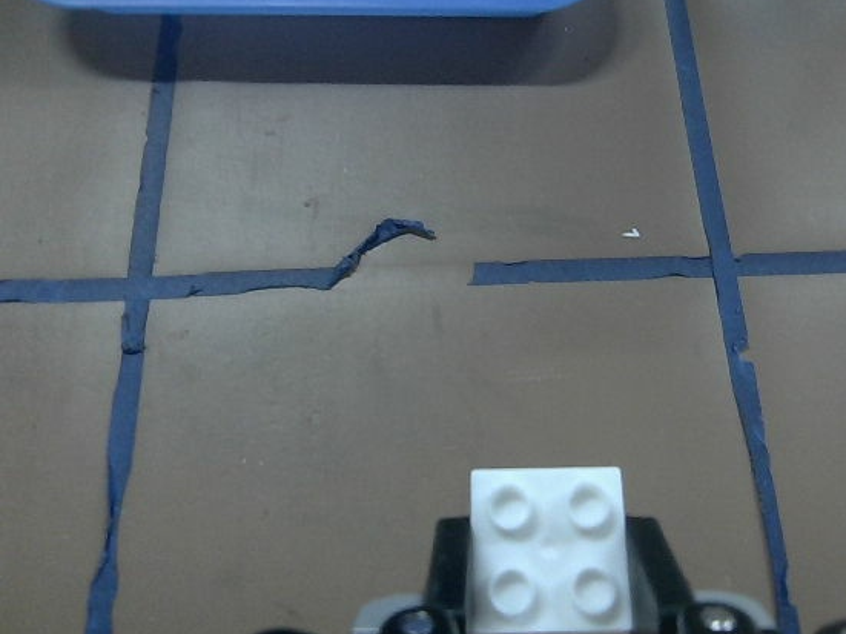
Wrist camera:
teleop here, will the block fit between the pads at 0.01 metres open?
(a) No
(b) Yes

a

